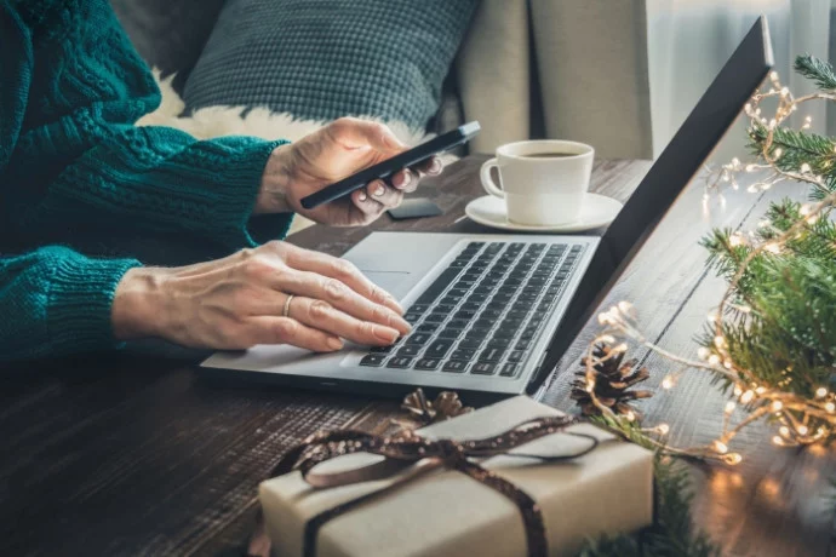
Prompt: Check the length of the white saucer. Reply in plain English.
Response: Roughly 13.6 centimetres.

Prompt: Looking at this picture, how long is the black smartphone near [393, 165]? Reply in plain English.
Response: I'd guess 15.8 centimetres.

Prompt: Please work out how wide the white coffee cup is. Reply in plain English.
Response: The white coffee cup: about 9.2 centimetres.

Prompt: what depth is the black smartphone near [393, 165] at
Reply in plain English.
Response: Its depth is about 104.4 centimetres.

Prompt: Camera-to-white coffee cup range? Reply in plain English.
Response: It's 110.6 centimetres away.

